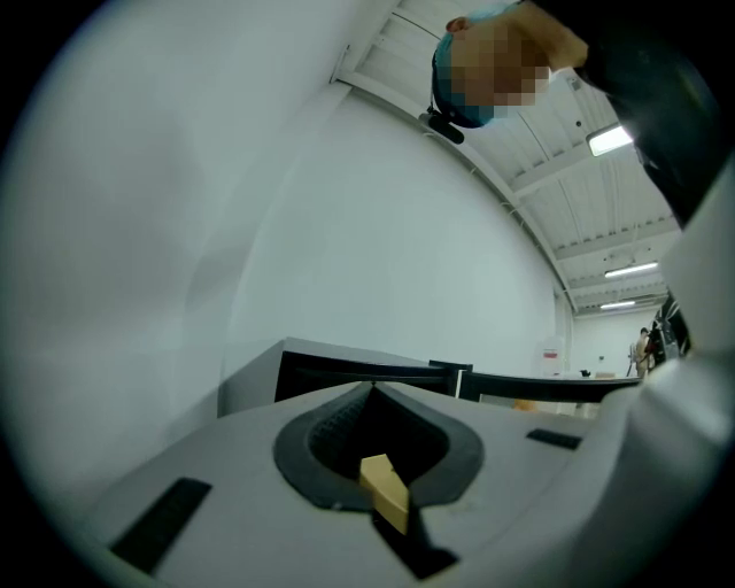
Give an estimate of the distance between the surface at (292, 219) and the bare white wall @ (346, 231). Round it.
roughly 0.22 m

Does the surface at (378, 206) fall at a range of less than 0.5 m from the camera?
no

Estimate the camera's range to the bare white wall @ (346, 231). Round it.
roughly 0.69 m

